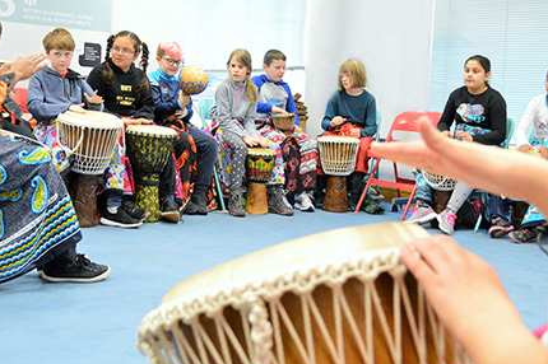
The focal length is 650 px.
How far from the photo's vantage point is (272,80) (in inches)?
220

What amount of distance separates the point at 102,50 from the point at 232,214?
168 centimetres

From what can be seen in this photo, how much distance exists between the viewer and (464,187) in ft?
15.6

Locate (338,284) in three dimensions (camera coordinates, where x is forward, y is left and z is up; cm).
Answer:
(66, -6, -10)

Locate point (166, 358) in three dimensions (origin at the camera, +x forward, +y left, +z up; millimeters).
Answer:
(782, 129, -212)

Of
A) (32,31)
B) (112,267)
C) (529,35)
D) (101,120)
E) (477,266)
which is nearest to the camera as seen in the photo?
(477,266)

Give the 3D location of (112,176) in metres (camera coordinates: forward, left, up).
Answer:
(4.10, 1.03, 0.04)

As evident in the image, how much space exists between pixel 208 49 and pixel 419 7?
2.17m

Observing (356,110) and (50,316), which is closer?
(50,316)

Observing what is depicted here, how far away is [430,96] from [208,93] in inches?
85.7

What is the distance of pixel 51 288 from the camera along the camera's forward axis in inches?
101

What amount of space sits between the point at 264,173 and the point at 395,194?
1926 millimetres

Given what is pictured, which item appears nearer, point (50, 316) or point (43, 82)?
point (50, 316)

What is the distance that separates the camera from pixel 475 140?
4903 mm

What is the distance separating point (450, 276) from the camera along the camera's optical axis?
56 cm

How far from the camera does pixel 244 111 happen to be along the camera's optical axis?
5226 millimetres

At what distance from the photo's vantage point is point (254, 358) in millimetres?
692

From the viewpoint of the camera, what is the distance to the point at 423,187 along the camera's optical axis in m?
5.03

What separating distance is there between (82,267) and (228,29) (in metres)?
3.86

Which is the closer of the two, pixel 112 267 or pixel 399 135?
pixel 112 267

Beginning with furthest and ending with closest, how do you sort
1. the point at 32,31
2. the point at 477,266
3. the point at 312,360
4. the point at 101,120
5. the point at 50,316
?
the point at 32,31
the point at 101,120
the point at 50,316
the point at 312,360
the point at 477,266

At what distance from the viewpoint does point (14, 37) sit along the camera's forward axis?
463 cm

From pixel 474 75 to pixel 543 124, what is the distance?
60 centimetres
